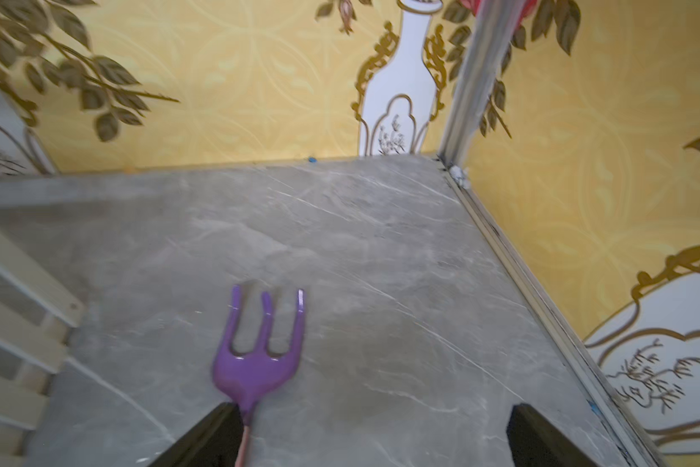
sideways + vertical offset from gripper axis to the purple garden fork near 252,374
Left by 10.3 cm / down by 10.9 cm.

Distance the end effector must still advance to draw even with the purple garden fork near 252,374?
11.5 cm.

